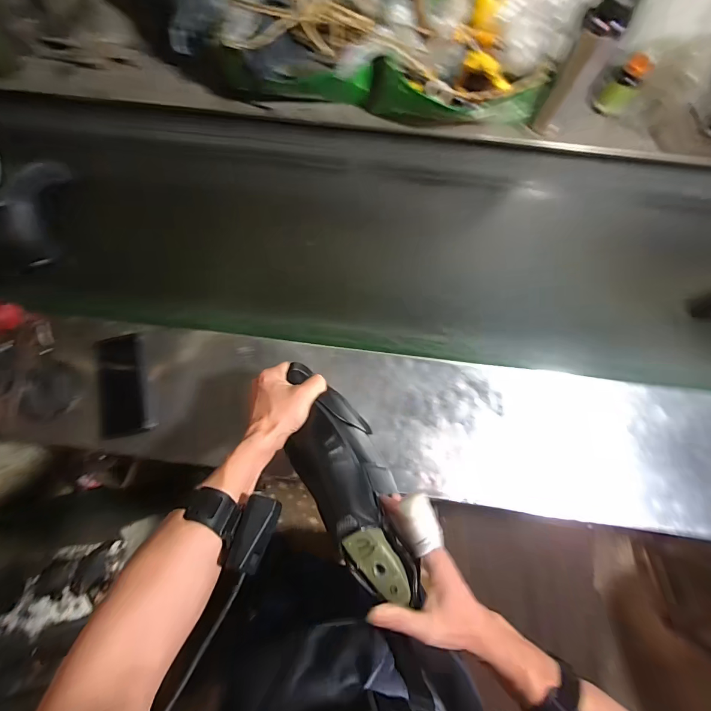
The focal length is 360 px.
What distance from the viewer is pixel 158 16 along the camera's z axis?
2.280 feet

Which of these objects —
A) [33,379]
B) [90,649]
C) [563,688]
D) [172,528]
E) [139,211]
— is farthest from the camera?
[139,211]

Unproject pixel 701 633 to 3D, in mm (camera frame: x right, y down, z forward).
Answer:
(990, 796, 1086)

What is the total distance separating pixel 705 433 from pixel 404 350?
0.52 metres

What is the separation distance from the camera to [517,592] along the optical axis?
1220 millimetres

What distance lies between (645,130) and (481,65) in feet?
1.30

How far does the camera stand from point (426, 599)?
39.2 centimetres

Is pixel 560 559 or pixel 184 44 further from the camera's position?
pixel 560 559

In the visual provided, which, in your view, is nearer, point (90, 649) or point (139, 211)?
point (90, 649)

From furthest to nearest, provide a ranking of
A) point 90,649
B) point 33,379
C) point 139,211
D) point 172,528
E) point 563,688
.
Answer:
1. point 139,211
2. point 33,379
3. point 563,688
4. point 172,528
5. point 90,649

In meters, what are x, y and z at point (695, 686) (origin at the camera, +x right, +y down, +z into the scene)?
(0.998, 0.973, 1.119)

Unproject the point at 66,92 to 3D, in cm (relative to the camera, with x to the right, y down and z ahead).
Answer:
(-61.9, -56.2, 72.6)

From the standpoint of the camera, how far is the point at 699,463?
2.016ft

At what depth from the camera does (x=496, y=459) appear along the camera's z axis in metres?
0.60

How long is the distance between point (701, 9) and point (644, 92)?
0.478 ft

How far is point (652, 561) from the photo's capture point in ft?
3.85

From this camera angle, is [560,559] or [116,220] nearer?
[116,220]

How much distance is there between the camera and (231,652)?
0.54 m

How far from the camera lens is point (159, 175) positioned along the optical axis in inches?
26.11

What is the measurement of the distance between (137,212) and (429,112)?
612 millimetres

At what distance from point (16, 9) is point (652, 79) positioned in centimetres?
132.7

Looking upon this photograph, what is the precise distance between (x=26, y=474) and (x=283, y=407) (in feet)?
3.62

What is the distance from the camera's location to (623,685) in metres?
1.17
